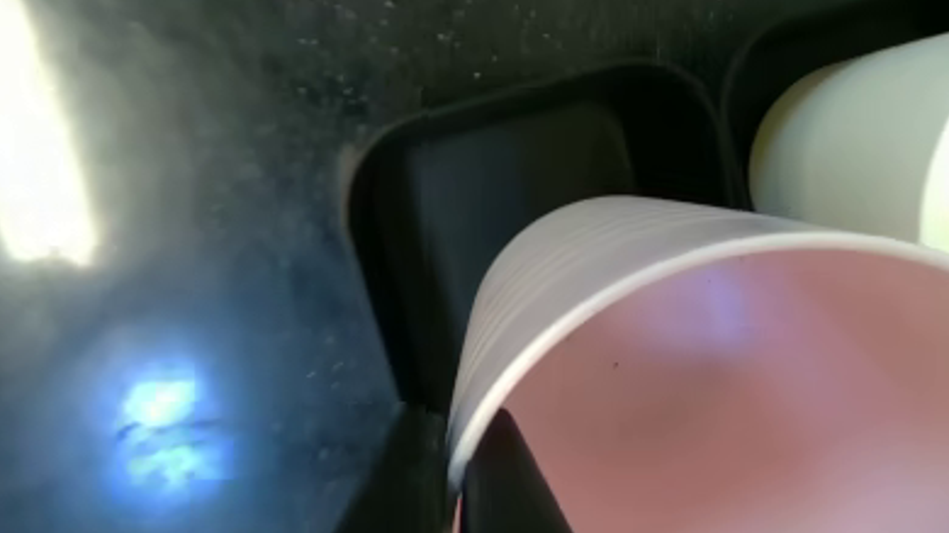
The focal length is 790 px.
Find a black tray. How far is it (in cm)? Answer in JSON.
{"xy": [480, 166], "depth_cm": 21.8}
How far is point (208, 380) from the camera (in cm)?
21.3
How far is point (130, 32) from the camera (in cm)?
20.0
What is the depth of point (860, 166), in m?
0.173
